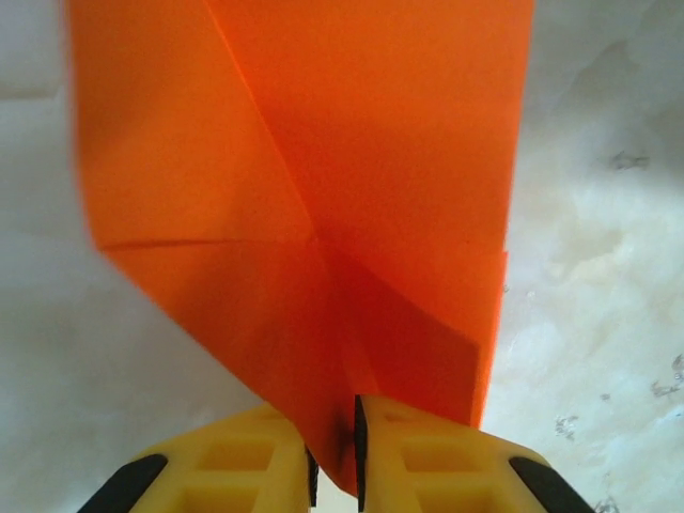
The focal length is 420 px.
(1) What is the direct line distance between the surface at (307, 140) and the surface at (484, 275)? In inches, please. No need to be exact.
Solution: 2 in
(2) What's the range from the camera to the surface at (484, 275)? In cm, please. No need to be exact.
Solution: 10 cm
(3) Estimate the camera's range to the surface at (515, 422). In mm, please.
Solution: 121 mm
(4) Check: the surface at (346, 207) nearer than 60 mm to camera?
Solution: no
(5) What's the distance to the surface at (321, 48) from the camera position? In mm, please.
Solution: 87 mm
